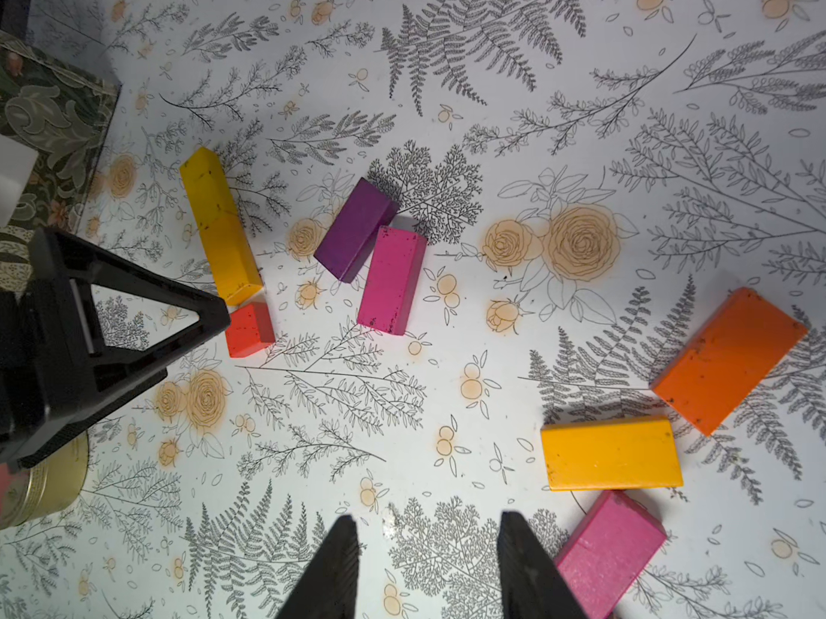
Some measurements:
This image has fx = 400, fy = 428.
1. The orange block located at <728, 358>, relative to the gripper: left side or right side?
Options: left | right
right
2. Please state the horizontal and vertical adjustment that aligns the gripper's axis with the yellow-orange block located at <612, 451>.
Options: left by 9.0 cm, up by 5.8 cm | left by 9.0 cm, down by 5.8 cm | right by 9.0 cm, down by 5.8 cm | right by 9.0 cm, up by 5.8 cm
right by 9.0 cm, down by 5.8 cm
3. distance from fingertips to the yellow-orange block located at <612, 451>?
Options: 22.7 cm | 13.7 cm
13.7 cm
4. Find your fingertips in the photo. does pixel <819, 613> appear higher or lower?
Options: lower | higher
lower
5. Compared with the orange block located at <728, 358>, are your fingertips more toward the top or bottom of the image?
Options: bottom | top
bottom
